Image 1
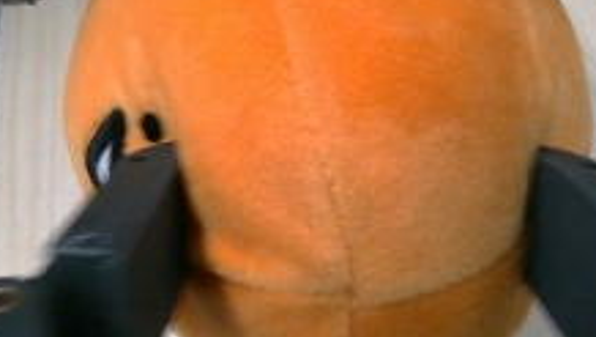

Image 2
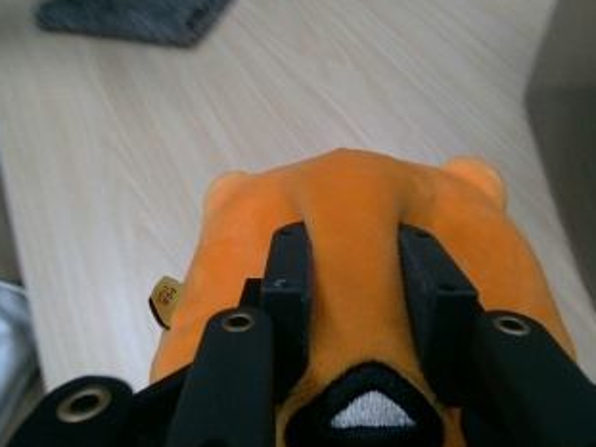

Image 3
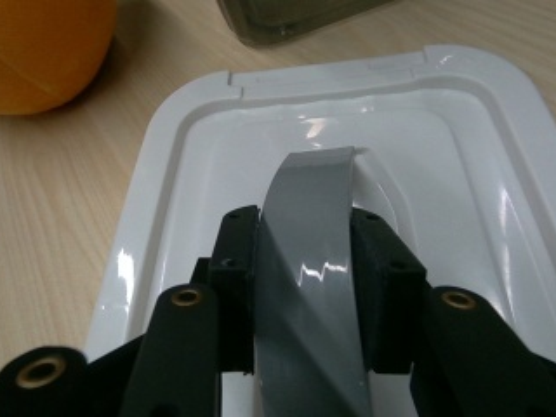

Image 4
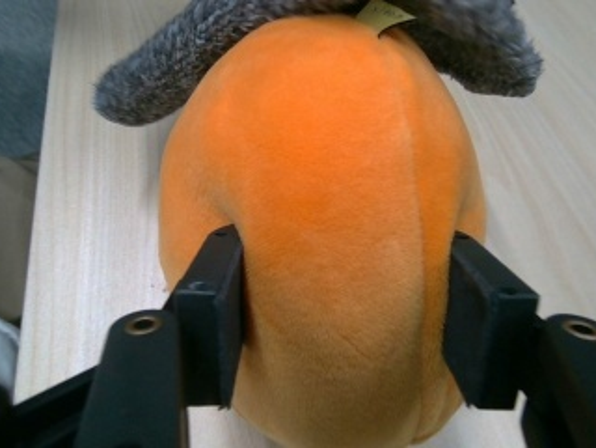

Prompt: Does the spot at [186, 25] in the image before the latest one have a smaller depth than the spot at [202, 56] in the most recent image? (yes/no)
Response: no

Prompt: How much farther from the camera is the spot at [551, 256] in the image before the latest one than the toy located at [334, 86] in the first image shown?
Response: 5.3 centimetres

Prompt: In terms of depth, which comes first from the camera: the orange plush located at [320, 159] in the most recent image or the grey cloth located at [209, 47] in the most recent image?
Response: the orange plush

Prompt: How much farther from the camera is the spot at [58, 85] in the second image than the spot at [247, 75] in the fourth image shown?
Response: 24.3 centimetres

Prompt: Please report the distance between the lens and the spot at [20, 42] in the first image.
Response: 26.2 centimetres

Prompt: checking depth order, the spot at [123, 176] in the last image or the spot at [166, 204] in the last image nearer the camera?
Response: the spot at [166, 204] in the last image

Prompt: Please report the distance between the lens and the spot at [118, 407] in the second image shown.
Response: 5.6 centimetres

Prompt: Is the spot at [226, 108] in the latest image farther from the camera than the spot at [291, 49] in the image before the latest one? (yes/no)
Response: no

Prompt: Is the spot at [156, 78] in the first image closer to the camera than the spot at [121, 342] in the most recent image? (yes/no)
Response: no

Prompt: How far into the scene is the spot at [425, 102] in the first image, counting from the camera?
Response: 7.9 centimetres

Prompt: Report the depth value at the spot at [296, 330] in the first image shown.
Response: 8.3 centimetres

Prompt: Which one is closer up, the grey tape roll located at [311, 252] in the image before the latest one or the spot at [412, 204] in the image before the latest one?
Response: the grey tape roll located at [311, 252] in the image before the latest one

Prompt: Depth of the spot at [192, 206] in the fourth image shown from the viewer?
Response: 9.9 centimetres

